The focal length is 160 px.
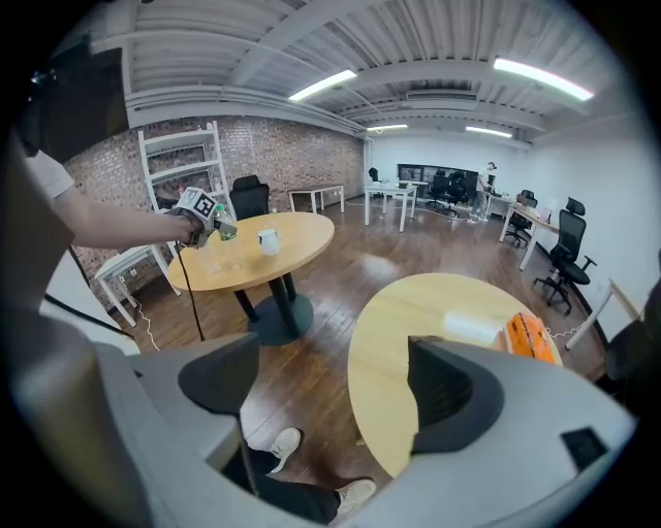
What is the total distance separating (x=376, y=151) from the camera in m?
5.25

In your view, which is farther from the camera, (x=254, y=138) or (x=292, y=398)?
(x=254, y=138)

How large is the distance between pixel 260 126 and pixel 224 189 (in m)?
1.81

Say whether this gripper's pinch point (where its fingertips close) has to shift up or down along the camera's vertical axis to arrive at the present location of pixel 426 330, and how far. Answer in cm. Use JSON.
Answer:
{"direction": "down", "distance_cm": 11.0}

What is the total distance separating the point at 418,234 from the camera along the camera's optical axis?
101.78 inches

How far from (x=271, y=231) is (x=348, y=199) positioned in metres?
5.59

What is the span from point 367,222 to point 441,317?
115.56 inches

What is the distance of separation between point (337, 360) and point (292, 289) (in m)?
0.72

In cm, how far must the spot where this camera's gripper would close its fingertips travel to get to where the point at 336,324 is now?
115.9

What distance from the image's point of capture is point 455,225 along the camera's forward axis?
299.9 cm

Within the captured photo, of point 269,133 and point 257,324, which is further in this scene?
point 269,133

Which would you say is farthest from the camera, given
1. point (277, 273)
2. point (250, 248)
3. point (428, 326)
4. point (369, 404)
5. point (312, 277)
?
point (312, 277)

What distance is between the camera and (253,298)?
1485 millimetres

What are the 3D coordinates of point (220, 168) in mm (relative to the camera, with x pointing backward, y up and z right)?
(-1712, 1288, -1532)

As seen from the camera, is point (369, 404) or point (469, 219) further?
point (469, 219)

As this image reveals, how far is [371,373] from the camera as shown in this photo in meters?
0.25

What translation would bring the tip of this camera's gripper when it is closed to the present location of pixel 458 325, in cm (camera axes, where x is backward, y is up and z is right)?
(-20.3, -10.7, 32.3)

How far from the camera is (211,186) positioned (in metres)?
2.15

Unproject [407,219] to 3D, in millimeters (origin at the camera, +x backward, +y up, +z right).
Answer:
(-3378, 986, 1790)

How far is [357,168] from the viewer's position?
18.536 feet

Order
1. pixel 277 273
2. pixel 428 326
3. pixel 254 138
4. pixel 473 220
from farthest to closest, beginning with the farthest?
1. pixel 473 220
2. pixel 254 138
3. pixel 277 273
4. pixel 428 326

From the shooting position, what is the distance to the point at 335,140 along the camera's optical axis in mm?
4234

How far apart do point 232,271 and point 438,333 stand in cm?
67.9

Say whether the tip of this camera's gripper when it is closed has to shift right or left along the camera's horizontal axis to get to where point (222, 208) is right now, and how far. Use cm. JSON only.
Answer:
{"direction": "left", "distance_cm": 36.7}

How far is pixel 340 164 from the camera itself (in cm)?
475.3

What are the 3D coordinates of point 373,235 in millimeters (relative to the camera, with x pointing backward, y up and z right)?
(-2635, 444, 735)

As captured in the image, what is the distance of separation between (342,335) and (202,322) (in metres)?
1.31
